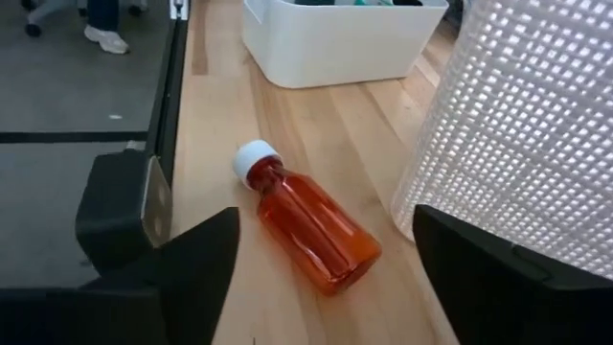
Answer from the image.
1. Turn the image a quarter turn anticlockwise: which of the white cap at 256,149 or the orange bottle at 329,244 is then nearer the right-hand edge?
The orange bottle.
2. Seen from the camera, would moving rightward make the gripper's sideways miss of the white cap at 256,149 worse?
Yes.
